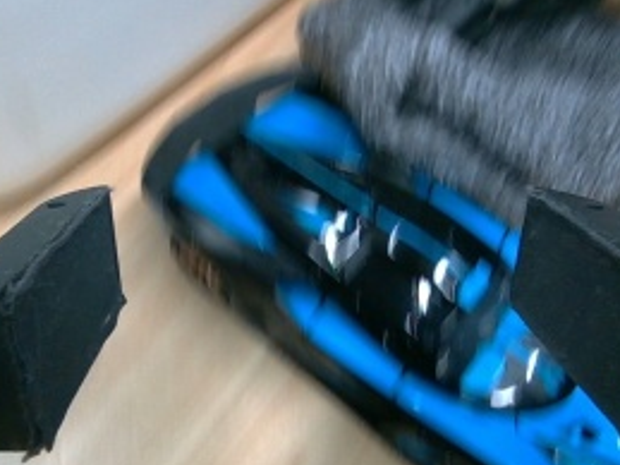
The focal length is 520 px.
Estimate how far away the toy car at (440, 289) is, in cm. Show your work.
True size ~ 6.5 cm
Opposite edges: (346, 402), (498, 221)
Size in the image = sqrt((498 - 346)**2 + (402 - 221)**2) = 236 px
Distance from the camera = focal length * true size / size in the image = 520 * 6.5 / 236 = 14.3 cm
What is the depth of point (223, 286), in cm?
13.9
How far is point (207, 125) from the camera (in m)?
0.15
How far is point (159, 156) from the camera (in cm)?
14.8
